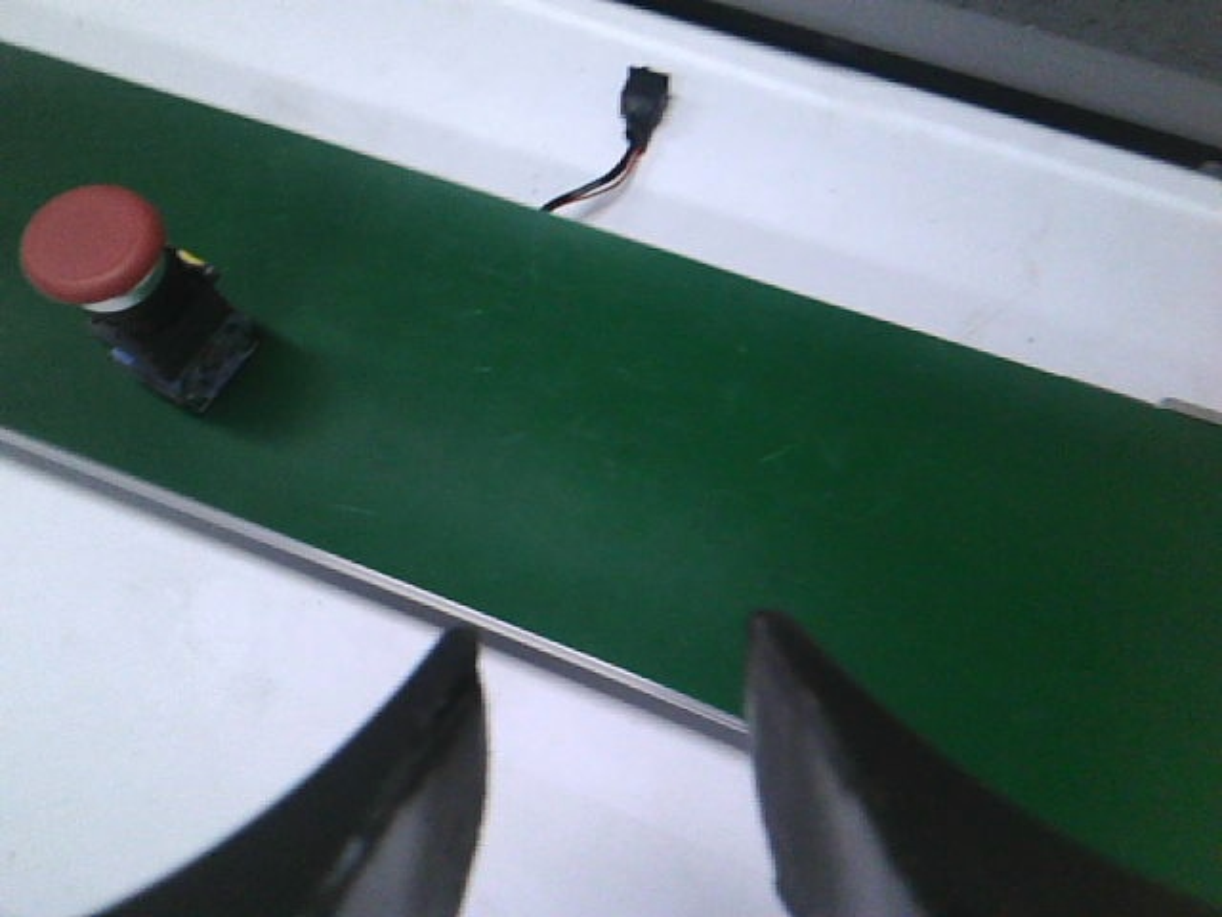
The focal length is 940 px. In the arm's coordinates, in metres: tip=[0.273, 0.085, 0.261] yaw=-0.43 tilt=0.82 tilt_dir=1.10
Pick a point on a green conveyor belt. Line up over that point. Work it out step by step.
Green conveyor belt: pixel (617, 444)
Spot straight below the gripper: (606, 834)
Gap right in the picture ≈ 0.005 m
Gap up in the picture ≈ 0.114 m
Picture right, in the arm's axes = (cos(yaw), sin(yaw)) = (cos(-0.43), sin(-0.43)) = (0.909, -0.417)
Picture up, in the arm's axes = (-sin(yaw), cos(yaw)) = (0.417, 0.909)
Move = gap right · picture right + gap up · picture up = 0.005 · (0.909, -0.417) + 0.114 · (0.417, 0.909) = (0.052, 0.102) m
Target = tip + move = (0.273, 0.085) + (0.052, 0.102) = (0.325, 0.187) m
Length of the move = √(0.052² + 0.102²) = 0.114 m
Lined up to begin with (within 0.02 m)? 0.114 ≥ 0.02, so no
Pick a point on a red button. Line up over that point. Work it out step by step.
Red button: pixel (96, 239)
Spot straight below the gripper: (606, 834)
Gap right in the picture ≈ -0.131 m
Gap up in the picture ≈ 0.134 m
Picture right, in the arm's axes = (cos(yaw), sin(yaw)) = (cos(-0.43), sin(-0.43)) = (0.909, -0.417)
Picture up, in the arm's axes = (-sin(yaw), cos(yaw)) = (0.417, 0.909)
Move = gap right · picture right + gap up · picture up = -0.131 · (0.909, -0.417) + 0.134 · (0.417, 0.909) = (-0.063, 0.176) m
Target = tip + move = (0.273, 0.085) + (-0.063, 0.176) = (0.210, 0.261) m
Length of the move = √((-0.063)² + 0.176²) = 0.187 m
Lined up to begin with (within 0.02 m)? 0.187 ≥ 0.02, so no
